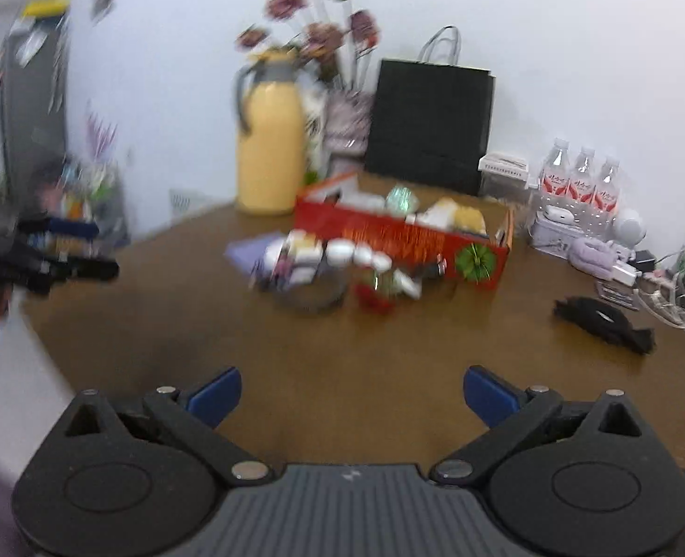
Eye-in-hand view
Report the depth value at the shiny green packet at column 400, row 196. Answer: about 63 cm
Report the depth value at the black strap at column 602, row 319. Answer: about 36 cm
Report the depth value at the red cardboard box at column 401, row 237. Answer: about 47 cm
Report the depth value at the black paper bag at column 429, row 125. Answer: about 64 cm
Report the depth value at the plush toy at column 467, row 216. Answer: about 58 cm
